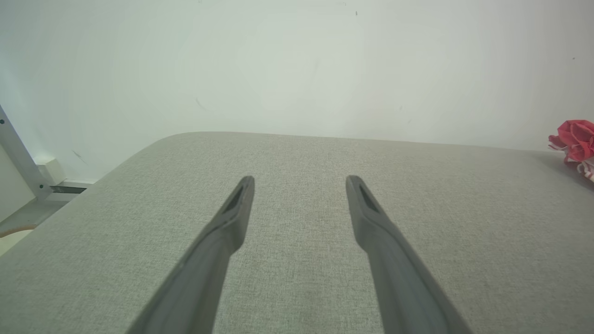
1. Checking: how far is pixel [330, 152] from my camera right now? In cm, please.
40.4 centimeters
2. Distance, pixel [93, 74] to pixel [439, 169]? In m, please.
0.879 meters
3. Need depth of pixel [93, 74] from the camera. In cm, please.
59.6 centimeters
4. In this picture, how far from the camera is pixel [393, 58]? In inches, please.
21.9 inches
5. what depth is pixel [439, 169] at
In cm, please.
36.7 centimeters
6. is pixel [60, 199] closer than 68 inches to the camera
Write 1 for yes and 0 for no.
1
